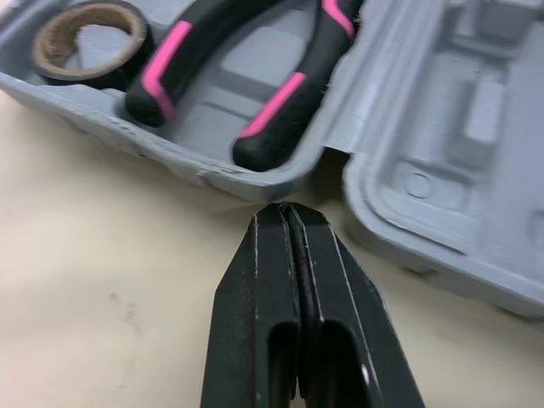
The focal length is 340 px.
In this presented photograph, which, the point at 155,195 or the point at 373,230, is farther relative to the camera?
the point at 155,195

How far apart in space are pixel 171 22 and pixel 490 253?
0.403 ft

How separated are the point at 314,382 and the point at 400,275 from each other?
4.5 centimetres

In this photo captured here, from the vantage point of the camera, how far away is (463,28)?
0.351ft

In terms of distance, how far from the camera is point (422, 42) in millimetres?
100

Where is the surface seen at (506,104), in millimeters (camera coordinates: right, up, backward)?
(71, 30, -99)

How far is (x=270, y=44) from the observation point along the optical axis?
0.370 feet

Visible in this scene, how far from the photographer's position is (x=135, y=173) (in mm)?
105

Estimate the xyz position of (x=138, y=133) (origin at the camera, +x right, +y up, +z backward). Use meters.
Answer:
(-0.036, 0.019, -0.088)

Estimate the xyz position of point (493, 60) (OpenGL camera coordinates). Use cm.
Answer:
(7.2, 4.7, -10.6)

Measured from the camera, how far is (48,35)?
0.368 ft

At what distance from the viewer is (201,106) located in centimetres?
10.9

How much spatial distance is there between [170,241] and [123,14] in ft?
0.268

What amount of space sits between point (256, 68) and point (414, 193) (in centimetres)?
6.4

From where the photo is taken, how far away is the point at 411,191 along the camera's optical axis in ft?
0.290

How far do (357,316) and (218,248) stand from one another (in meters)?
0.048

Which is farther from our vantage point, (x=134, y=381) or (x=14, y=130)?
(x=14, y=130)

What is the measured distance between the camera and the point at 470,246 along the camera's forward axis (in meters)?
0.075

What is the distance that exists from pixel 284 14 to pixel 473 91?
0.069 metres

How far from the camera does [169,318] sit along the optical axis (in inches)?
3.50
